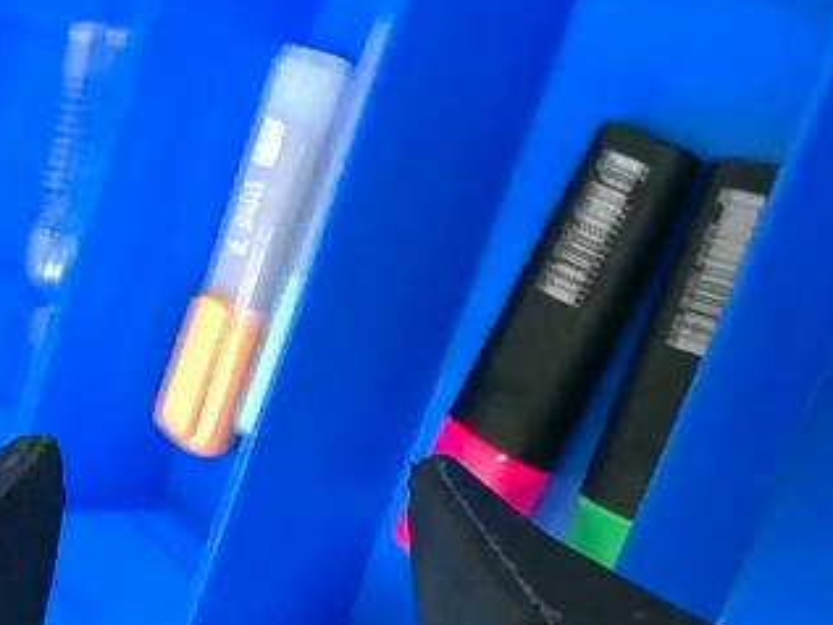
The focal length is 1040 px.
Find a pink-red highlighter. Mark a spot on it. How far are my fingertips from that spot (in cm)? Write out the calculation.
Where the fingertips would meet: pixel (228, 473), depth ≈ 14.9 cm
Pink-red highlighter: pixel (524, 395), depth ≈ 22.2 cm
Ahead = object depth − fingertip depth = 22.2 − 14.9 = 7.3 cm
Right of the fingertips ≈ 6.1 cm
Down from the fingertips ≈ -0.9 cm
Total distance = √(ahead² + right² + down²) = √(7.3² + 6.1² + (-0.9)²) = 9.6 cm
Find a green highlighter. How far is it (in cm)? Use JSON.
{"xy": [695, 298], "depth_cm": 20.0}
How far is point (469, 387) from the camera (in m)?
0.232
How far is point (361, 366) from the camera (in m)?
0.235
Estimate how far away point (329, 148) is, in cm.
27.6
